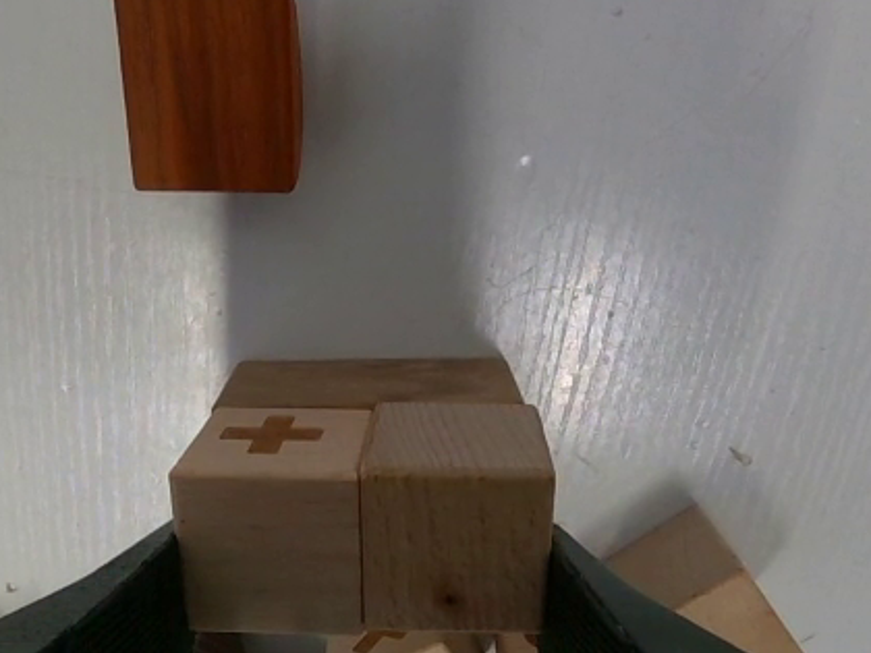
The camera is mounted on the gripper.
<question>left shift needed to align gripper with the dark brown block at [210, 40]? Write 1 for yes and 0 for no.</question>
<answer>1</answer>
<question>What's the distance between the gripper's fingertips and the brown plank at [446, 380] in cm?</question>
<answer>I estimate 3.8 centimeters.</answer>
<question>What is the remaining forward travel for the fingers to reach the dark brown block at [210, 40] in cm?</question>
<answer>It's 5.8 centimeters.</answer>
